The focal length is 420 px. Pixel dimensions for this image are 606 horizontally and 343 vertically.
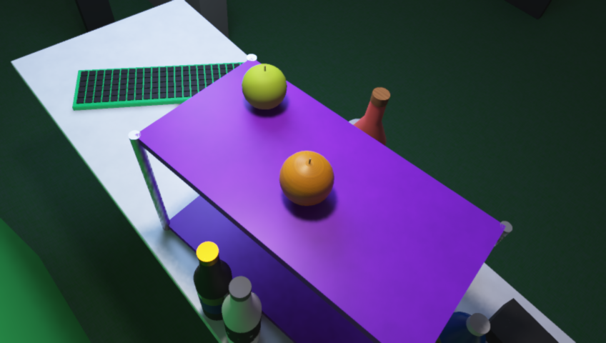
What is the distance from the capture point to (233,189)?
0.59 meters

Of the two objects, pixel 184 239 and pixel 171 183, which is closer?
pixel 184 239

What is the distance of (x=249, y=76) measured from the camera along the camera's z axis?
2.093ft

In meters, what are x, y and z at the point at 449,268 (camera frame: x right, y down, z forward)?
(0.190, 0.126, 0.551)

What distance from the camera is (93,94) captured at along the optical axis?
1.03 meters

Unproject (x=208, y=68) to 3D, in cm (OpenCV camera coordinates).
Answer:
(-24.9, -26.9, 111.5)

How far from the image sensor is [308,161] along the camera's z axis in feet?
1.79

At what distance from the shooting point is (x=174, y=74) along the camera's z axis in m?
1.09

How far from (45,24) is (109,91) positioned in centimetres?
184.2

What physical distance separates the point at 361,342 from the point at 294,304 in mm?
137

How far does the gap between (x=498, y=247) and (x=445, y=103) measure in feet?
2.88

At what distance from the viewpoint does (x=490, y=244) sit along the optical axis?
0.58m

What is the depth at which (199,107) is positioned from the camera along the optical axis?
671 millimetres

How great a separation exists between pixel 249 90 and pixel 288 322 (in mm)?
415

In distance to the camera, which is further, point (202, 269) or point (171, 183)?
point (171, 183)

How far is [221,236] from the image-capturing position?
844 millimetres

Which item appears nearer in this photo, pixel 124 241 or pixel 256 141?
pixel 256 141
